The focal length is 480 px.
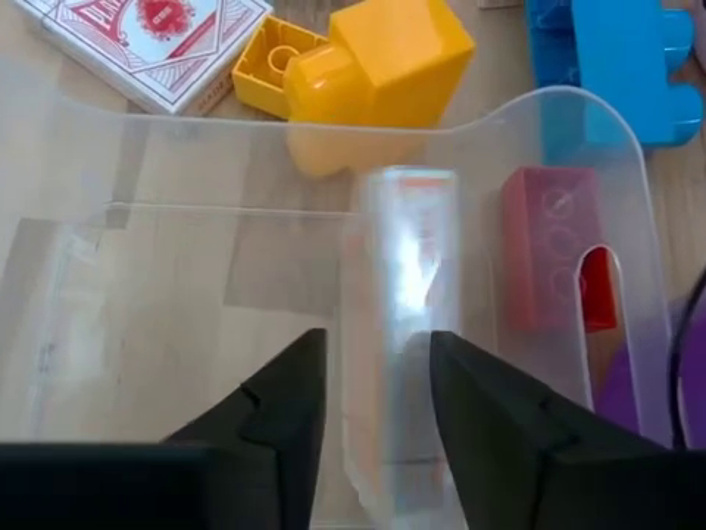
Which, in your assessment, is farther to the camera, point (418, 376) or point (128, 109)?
point (128, 109)

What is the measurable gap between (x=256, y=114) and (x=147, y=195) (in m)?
0.059

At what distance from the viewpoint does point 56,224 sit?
189mm

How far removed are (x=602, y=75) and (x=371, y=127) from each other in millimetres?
96

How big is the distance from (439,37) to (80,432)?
0.609 ft

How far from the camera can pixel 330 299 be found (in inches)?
7.55

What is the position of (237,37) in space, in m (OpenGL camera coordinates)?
(-0.048, 0.094, -0.196)

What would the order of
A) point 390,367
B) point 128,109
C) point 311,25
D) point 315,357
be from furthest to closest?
point 311,25 → point 128,109 → point 390,367 → point 315,357

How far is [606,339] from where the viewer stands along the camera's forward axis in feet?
0.653

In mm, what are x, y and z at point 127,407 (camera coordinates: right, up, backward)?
(-84, -53, -174)

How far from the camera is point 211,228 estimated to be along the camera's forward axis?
19.5 centimetres

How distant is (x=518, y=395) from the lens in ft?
0.243

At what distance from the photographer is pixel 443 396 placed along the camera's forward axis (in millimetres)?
96

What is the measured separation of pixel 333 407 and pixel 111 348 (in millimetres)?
87

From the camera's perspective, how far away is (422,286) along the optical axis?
0.394 ft

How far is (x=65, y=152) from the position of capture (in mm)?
197

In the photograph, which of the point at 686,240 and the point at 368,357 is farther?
the point at 686,240

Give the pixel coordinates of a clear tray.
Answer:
[86,295]
